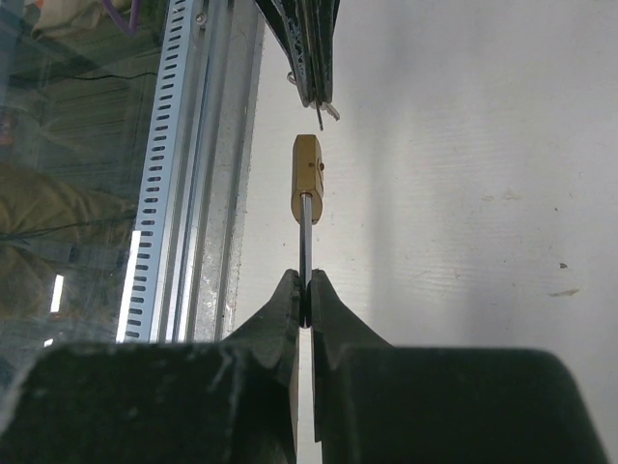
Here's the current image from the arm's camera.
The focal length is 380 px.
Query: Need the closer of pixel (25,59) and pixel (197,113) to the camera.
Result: Comparing how far pixel (25,59) and pixel (197,113) are from the camera, the nearer is pixel (197,113).
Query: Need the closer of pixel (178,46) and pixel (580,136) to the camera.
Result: Comparing how far pixel (178,46) and pixel (580,136) are from the camera, the nearer is pixel (580,136).
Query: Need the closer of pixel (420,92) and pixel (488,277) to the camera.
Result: Comparing how far pixel (420,92) and pixel (488,277) are from the camera, the nearer is pixel (488,277).
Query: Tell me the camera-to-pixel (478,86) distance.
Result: The range from the camera to pixel (478,86) is 10.4 inches.
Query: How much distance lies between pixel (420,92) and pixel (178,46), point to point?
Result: The 3D distance between pixel (420,92) and pixel (178,46) comes to 10.3 inches.
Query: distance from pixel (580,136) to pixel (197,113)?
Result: The distance separating pixel (580,136) and pixel (197,113) is roughly 12.3 inches.
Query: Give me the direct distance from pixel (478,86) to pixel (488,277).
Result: The distance separating pixel (478,86) and pixel (488,277) is roughly 5.3 inches.
